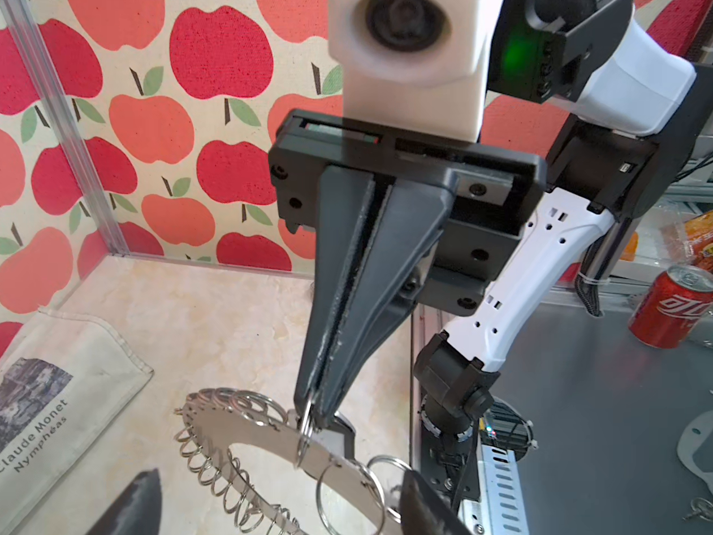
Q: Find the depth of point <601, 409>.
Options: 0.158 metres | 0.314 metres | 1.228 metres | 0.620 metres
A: 0.620 metres
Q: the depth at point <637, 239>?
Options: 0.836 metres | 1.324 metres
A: 0.836 metres
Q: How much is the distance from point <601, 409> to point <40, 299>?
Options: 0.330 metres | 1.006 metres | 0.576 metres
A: 1.006 metres
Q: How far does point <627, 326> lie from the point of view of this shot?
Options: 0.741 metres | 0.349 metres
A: 0.741 metres
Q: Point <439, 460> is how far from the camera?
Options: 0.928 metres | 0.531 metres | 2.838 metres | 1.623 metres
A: 0.531 metres
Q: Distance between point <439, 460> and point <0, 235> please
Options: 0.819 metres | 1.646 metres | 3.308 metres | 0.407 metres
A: 0.819 metres
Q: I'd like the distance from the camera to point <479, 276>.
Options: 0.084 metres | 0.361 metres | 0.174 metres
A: 0.174 metres
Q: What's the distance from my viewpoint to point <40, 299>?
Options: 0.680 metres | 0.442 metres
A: 0.680 metres
